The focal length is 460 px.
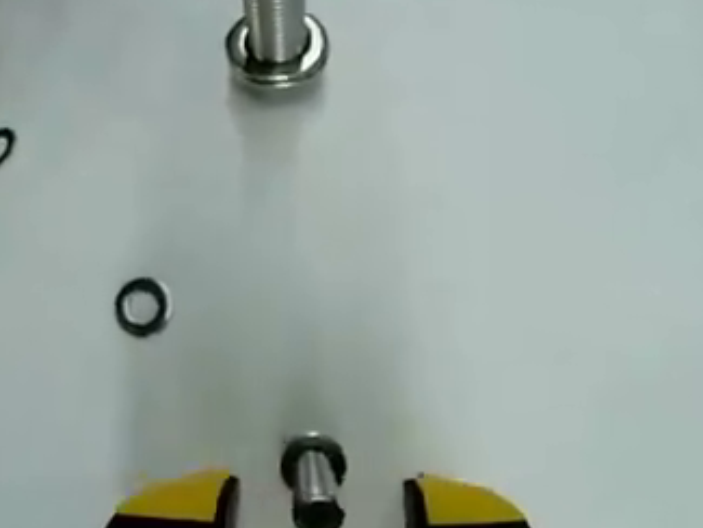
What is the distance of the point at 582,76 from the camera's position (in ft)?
0.581

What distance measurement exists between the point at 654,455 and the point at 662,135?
0.141 meters

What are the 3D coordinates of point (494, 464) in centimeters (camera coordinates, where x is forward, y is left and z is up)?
(13.3, -4.7, -6.3)

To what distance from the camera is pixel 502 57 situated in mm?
173

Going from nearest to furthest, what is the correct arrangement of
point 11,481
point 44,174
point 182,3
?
point 11,481
point 44,174
point 182,3

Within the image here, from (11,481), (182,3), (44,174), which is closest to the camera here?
(11,481)

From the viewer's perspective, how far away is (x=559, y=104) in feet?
0.559

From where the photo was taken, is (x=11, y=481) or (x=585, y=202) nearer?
(x=11, y=481)

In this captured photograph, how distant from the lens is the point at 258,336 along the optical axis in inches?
5.34

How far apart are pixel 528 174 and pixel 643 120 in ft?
0.266

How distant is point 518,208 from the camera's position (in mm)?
156

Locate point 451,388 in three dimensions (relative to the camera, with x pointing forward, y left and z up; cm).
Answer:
(13.8, -3.2, -3.8)

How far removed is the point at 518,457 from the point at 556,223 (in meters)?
0.082

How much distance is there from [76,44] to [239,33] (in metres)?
0.081

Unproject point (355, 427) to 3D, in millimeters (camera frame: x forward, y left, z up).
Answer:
(132, -2, -49)

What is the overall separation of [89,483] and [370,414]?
94 mm

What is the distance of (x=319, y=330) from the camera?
0.138 meters

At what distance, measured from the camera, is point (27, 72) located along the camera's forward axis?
152mm

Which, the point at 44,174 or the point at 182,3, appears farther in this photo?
the point at 182,3

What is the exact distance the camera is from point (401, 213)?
0.493ft

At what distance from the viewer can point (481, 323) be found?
0.472ft

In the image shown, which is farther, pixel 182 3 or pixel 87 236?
pixel 182 3

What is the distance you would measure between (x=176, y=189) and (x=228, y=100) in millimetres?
39
